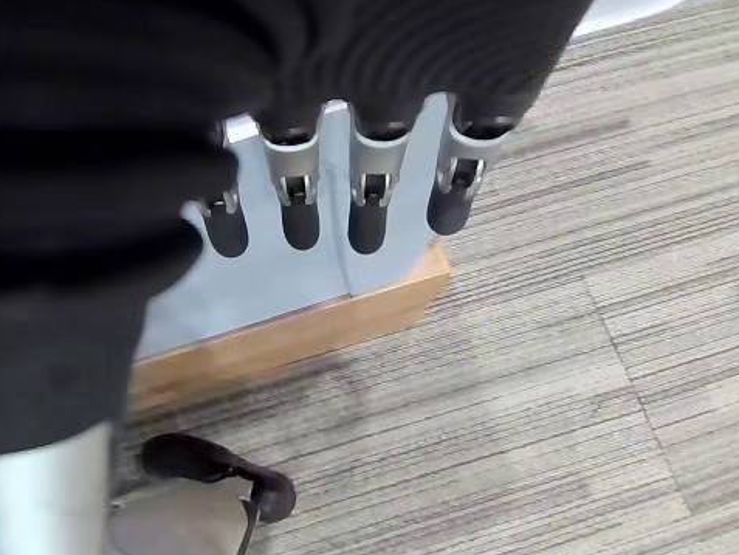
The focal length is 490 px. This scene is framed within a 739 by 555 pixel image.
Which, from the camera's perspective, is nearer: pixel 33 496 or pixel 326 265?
pixel 33 496

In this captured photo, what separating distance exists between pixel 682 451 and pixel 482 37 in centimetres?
71.7

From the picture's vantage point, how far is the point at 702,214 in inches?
29.02

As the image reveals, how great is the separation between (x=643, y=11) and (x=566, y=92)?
0.623 m

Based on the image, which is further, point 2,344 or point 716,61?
point 716,61

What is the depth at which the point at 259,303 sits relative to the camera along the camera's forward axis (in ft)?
1.284

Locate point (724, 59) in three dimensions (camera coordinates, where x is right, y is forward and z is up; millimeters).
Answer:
(512, 815, 315)

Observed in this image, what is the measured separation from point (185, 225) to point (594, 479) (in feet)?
2.228

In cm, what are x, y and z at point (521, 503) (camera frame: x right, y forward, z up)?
(18.1, 60.0, -27.3)

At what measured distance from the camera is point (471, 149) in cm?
13.3

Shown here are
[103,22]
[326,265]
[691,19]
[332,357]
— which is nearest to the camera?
[103,22]

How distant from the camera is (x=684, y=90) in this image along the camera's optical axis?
0.792 metres

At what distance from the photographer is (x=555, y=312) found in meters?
0.675

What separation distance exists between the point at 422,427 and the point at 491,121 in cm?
54.8

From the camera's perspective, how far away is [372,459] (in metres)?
0.592

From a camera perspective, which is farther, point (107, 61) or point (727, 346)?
point (727, 346)

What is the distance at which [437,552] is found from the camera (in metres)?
0.571

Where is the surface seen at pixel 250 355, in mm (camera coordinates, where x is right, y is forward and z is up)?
(-127, 504, -84)

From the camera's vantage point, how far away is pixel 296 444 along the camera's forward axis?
1.916 ft

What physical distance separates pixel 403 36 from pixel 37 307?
57 millimetres

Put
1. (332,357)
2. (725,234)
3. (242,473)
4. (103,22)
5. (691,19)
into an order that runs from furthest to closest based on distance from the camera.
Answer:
(691,19)
(725,234)
(332,357)
(242,473)
(103,22)

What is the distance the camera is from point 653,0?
19.7 centimetres

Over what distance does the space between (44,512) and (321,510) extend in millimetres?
524
